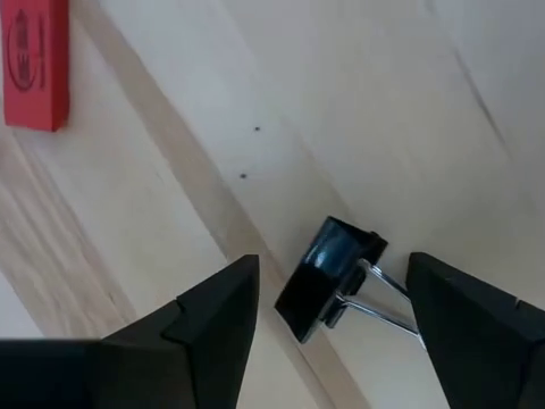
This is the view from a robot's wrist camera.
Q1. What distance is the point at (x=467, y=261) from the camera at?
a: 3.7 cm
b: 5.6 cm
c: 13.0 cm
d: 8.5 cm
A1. d

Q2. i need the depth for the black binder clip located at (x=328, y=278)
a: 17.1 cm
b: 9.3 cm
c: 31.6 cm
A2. b

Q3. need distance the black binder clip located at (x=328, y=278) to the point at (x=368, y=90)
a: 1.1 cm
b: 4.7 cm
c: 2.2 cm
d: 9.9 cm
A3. b

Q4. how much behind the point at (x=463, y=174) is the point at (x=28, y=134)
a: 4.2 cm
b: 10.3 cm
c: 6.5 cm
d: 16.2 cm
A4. a

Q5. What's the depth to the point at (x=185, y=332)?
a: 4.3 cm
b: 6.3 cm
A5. b

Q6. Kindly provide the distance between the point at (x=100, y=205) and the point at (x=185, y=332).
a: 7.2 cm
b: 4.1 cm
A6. a

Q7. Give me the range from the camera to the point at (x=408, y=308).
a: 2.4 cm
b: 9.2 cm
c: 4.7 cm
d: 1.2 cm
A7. b

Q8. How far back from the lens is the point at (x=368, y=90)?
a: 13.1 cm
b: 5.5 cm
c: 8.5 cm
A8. c

